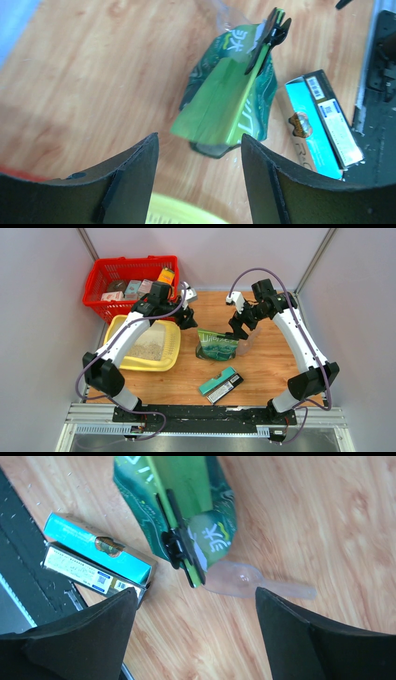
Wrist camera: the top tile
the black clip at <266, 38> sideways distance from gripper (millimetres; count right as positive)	+74
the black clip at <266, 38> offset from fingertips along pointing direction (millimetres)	126
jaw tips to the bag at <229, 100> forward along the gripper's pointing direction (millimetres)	77
